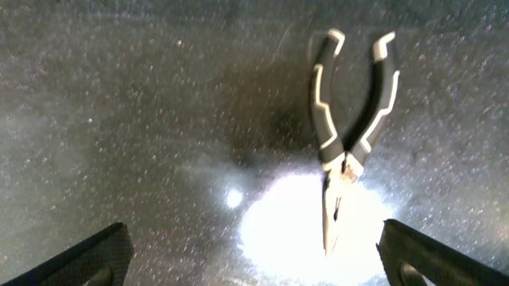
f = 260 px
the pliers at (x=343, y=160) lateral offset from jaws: Right 66 millimeters.
